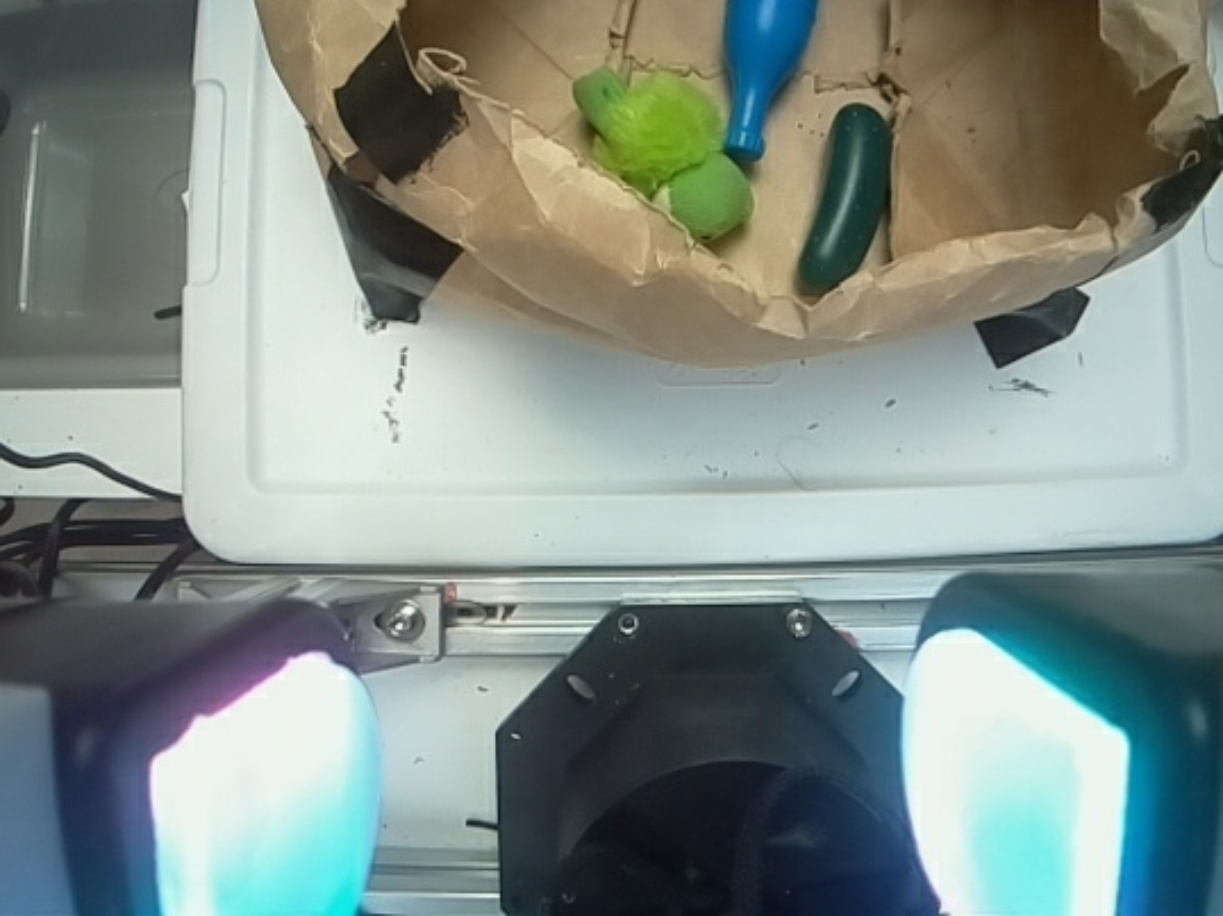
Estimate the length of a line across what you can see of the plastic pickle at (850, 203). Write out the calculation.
Real size ~ 2.5 cm
Opposite edges: (820, 196), (887, 212)
Apparent size = sqrt((887 - 820)**2 + (212 - 196)**2) = 69 px
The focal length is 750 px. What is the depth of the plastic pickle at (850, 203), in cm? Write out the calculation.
Depth = focal length * real size / apparent size = 750 * 2.5 / 69 = 27.2 cm
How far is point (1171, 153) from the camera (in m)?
0.17
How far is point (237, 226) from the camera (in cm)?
28.4
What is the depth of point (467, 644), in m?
0.27
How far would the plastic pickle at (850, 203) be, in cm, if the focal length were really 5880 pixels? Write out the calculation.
Depth = focal length * real size / apparent size = 5880 * 2.5 / 69 = 213.0 cm
